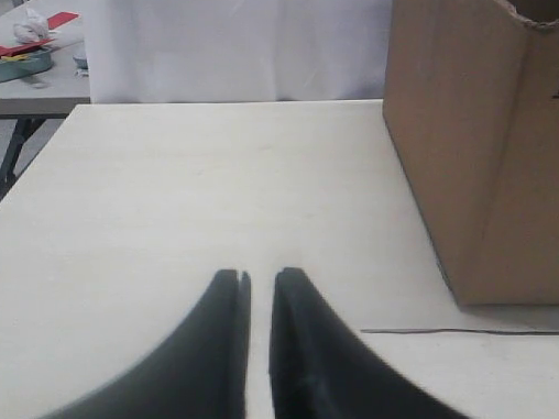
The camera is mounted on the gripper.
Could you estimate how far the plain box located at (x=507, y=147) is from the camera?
28.6cm

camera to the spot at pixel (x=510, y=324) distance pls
35.3cm

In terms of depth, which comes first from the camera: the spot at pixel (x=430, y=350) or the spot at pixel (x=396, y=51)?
The spot at pixel (x=430, y=350)

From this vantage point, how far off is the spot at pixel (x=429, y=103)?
41.6cm

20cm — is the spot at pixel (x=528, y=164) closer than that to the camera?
No

